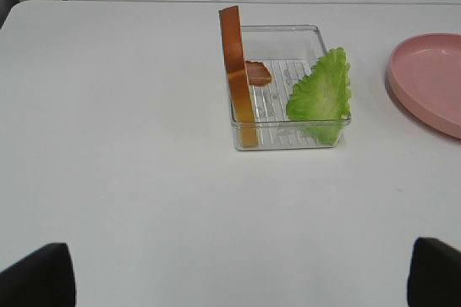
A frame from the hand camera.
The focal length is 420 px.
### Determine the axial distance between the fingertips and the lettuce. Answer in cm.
40.2cm

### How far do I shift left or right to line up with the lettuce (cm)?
10.4cm to the right

